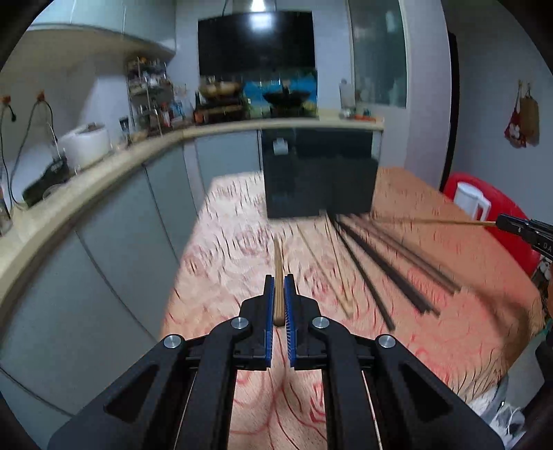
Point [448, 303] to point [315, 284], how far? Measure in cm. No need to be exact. 20 cm
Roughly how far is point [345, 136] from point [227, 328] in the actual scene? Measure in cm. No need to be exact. 38 cm
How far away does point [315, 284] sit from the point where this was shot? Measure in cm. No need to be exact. 27 cm
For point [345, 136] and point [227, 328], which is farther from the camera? point [345, 136]
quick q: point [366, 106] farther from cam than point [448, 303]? yes
